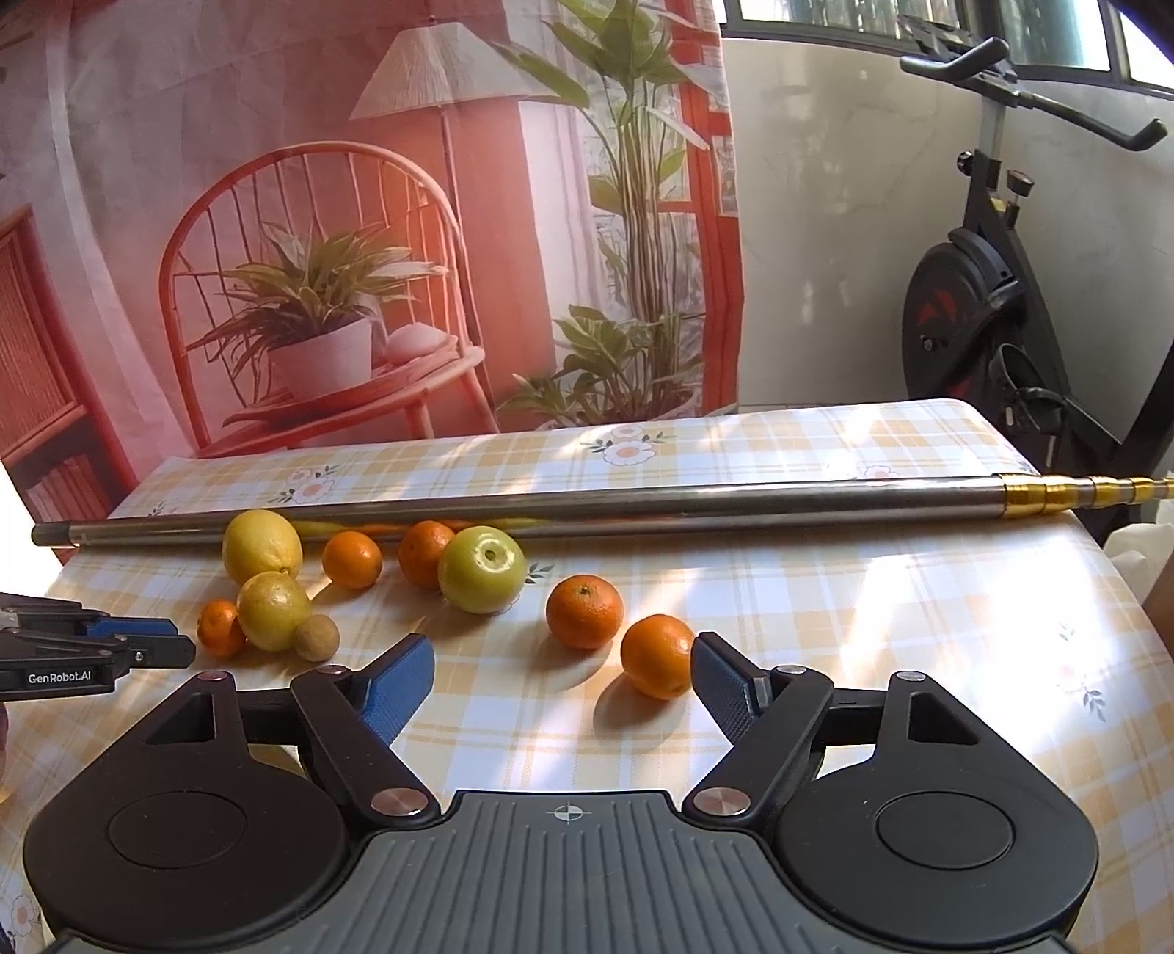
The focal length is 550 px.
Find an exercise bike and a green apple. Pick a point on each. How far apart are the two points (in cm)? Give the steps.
Exercise bike: pixel (980, 343), depth: about 76.6 cm
Green apple: pixel (483, 561), depth: about 27.7 cm
Difference across the image: about 89.1 cm
Depth difference = 76.6 - 27.7 = 48.9 cm
Total distance = sqrt(difference across the image^2 + depth difference^2) = sqrt(89.1^2 + 48.9^2) = 101.6 cm
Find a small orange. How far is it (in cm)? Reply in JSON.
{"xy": [352, 558], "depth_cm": 31.4}
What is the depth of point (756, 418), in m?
0.433
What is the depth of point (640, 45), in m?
0.588
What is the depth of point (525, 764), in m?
0.222
